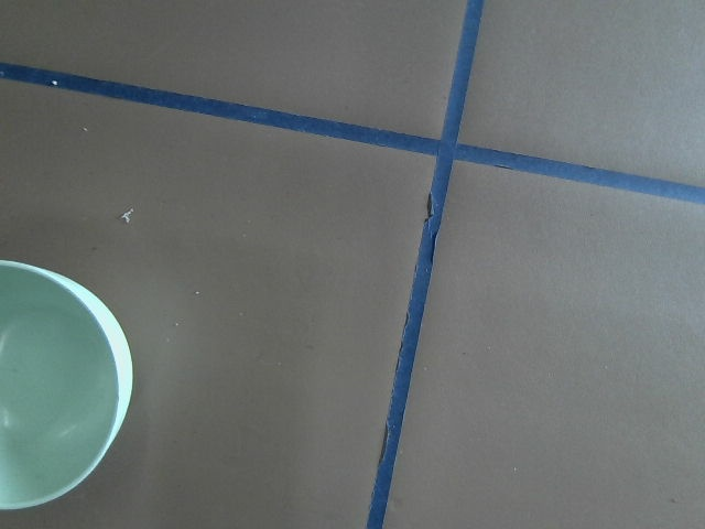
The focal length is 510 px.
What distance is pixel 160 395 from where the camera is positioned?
0.327 metres

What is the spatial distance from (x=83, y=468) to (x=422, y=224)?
9.35 inches

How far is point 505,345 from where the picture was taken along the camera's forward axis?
1.051 ft

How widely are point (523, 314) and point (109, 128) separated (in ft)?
0.936

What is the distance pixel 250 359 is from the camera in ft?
1.064

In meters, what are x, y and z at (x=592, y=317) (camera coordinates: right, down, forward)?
(0.149, 0.034, 0.318)

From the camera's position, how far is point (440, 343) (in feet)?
1.053

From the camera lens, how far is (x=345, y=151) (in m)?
0.317

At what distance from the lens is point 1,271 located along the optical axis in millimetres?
276

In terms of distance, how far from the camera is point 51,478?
285mm

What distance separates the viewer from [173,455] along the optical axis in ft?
1.076

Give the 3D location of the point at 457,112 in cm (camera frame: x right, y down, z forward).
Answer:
(6.4, -9.3, 31.5)

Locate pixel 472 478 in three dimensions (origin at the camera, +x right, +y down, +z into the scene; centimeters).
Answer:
(7.5, 13.7, 32.4)

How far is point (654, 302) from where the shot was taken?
31.7 centimetres

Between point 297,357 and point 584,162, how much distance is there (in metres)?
0.216

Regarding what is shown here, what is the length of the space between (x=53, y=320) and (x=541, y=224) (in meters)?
0.308

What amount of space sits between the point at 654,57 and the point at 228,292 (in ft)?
0.987

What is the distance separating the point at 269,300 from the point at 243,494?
12.7 cm
